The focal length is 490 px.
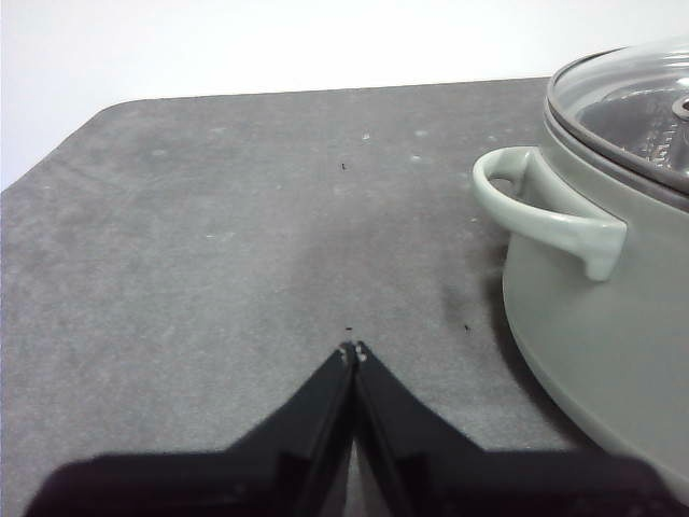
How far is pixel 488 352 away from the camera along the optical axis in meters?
0.287

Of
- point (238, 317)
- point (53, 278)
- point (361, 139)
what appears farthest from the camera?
point (361, 139)

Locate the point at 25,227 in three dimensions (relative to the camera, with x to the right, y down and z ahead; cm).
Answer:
(-28.8, -2.8, 43.1)

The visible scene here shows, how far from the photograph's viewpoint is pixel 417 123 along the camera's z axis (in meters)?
0.600

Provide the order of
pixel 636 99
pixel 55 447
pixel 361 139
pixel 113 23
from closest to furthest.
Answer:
pixel 55 447, pixel 636 99, pixel 361 139, pixel 113 23

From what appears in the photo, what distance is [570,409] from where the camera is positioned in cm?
22.4

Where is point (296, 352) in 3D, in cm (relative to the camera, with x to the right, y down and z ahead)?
(-3.4, 5.6, 29.4)

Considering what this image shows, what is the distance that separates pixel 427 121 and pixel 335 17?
0.729ft

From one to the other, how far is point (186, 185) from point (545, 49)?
0.563 meters

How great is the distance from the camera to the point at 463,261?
36.2cm

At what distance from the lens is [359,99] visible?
2.253 feet

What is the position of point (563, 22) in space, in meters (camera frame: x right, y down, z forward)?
(0.303, -0.341, 0.706)

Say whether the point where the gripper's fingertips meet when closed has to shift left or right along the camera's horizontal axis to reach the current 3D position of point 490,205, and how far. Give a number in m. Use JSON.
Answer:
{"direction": "right", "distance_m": 0.052}

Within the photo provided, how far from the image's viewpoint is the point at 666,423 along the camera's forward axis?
0.582 ft

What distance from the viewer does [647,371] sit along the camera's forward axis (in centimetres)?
17.8

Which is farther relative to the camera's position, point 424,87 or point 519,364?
point 424,87

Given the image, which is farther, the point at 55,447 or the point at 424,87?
the point at 424,87

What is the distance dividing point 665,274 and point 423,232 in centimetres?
24.2

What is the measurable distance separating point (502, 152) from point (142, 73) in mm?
664

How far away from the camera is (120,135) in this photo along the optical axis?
617mm

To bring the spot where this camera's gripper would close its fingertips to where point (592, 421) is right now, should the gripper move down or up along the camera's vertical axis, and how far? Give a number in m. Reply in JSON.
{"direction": "down", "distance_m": 0.040}

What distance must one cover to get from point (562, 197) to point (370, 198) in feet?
0.874

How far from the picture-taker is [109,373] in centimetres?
28.8

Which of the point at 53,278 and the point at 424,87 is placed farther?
the point at 424,87

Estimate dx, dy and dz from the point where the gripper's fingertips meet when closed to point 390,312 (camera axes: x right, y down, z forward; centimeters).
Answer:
(2.4, 0.6, 19.6)

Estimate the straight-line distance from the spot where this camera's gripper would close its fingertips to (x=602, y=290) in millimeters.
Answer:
113

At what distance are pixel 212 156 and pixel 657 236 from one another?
0.473 metres
